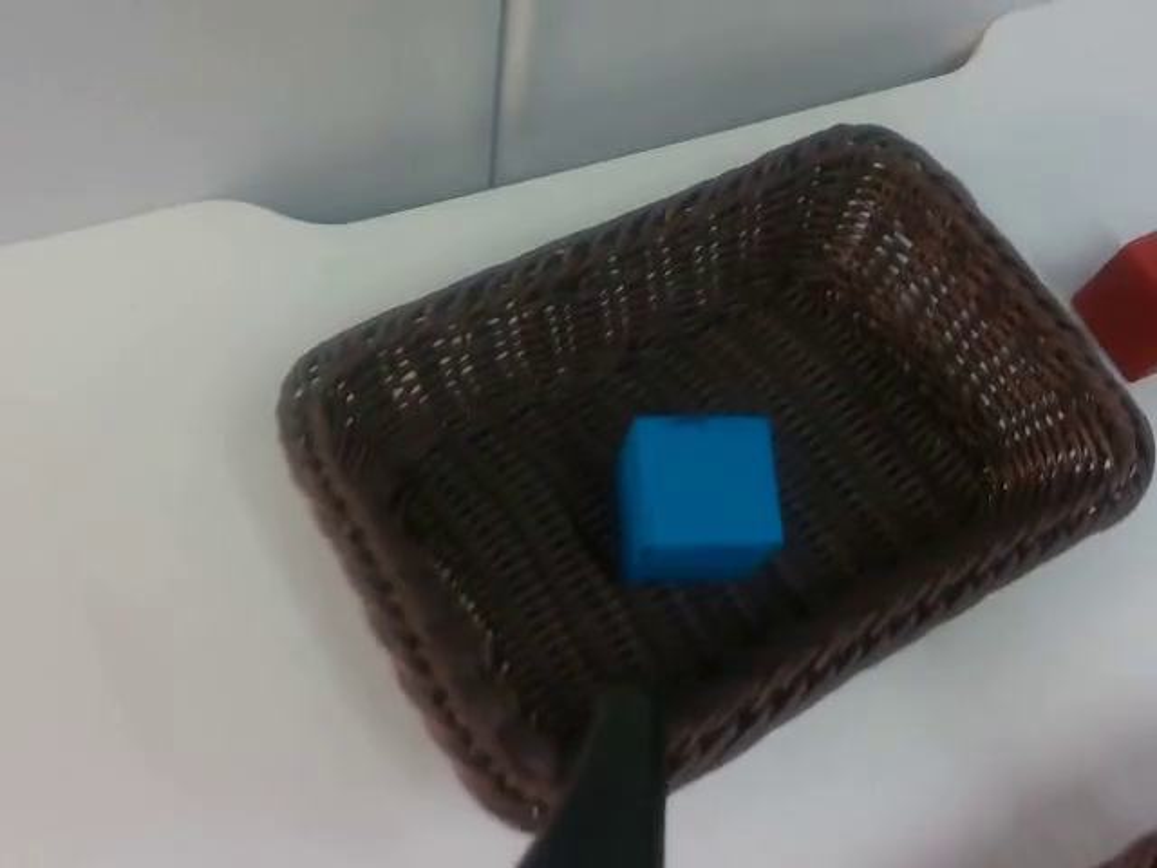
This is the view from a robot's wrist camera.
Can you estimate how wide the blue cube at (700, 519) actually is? 57 mm
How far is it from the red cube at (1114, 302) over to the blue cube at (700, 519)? 252 mm
